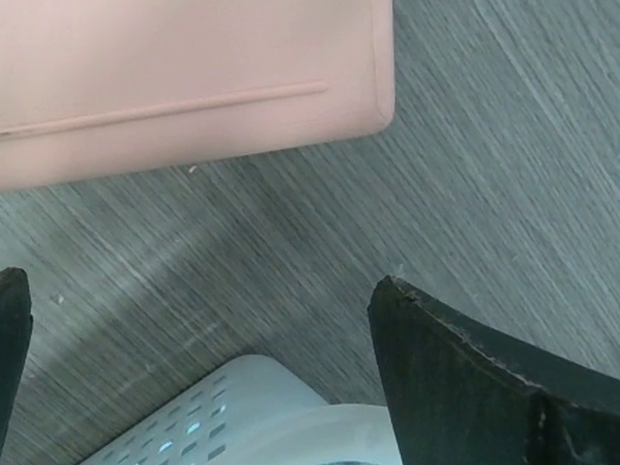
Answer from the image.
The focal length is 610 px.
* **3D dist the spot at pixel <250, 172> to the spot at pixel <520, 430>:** 0.152m
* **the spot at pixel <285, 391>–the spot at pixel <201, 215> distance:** 0.071m
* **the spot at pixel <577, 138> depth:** 0.252m
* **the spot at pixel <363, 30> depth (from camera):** 0.127m
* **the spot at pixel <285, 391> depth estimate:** 0.193m
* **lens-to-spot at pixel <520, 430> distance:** 0.085m
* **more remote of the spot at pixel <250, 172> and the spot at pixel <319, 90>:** The spot at pixel <250, 172>
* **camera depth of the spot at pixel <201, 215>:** 0.221m
